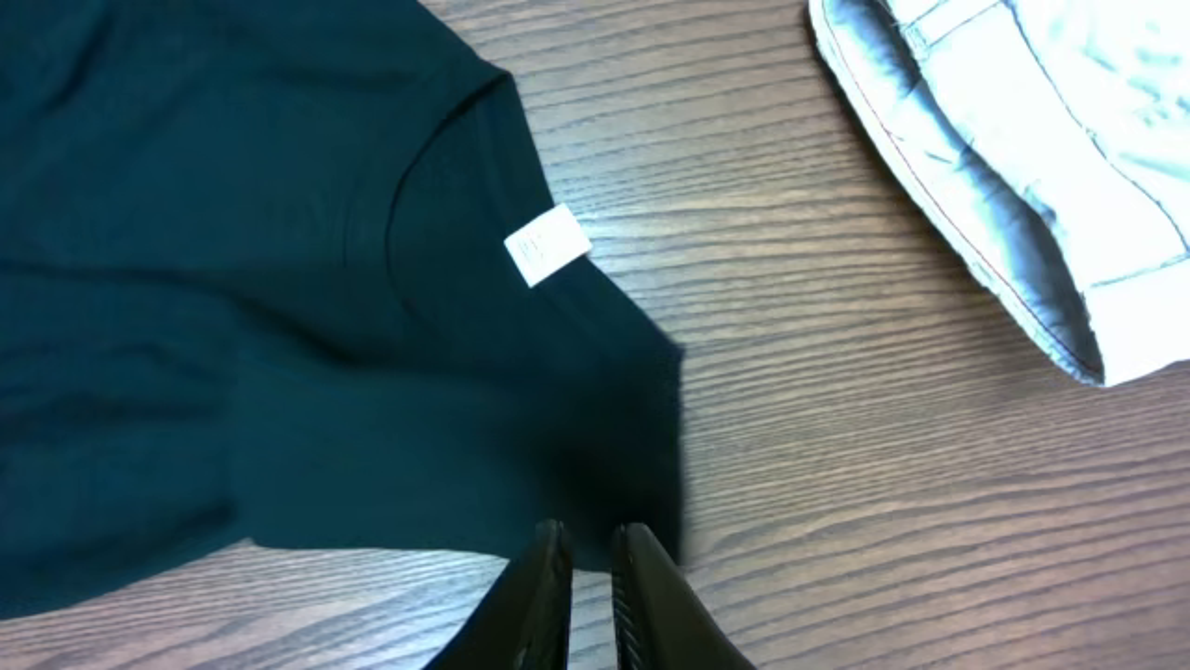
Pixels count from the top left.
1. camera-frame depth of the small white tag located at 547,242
29.8 cm.
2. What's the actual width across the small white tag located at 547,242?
3.5 cm.
